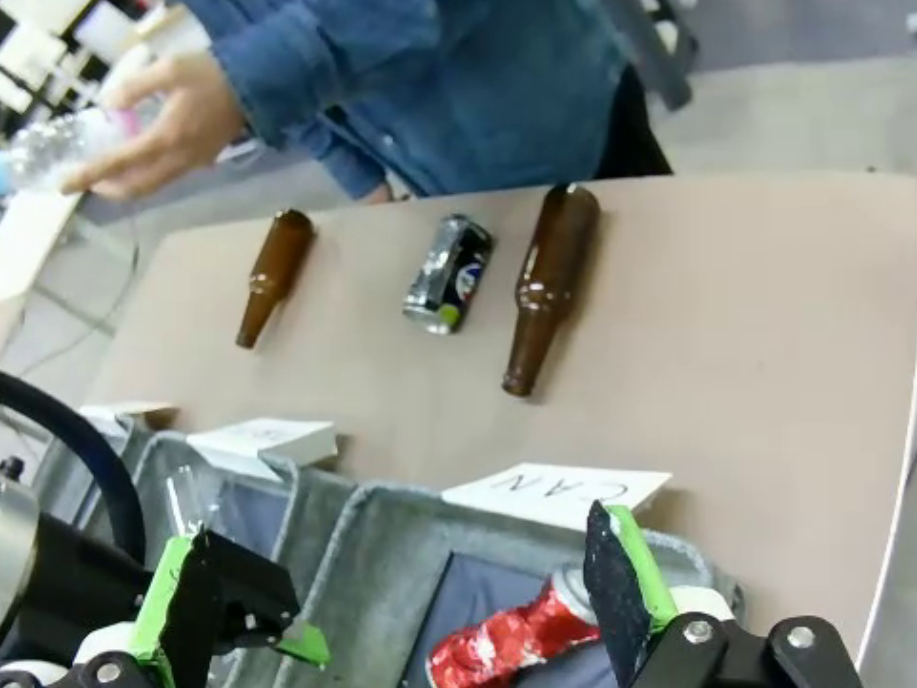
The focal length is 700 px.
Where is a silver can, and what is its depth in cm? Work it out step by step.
Pixel: (445, 273)
Opposite edges: (424, 327), (474, 224)
Size in pixels = sqrt((474 - 424)^2 + (327 - 224)^2) = 114 px
Actual size: about 11.3 cm
Distance = focal length * actual size / size in pixels = 700 * 11.3 / 114 = 69.4 cm
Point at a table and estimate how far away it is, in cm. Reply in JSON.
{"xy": [752, 342], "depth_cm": 46.9}
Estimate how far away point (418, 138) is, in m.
0.74
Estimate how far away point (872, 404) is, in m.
0.39
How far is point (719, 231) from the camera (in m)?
0.52
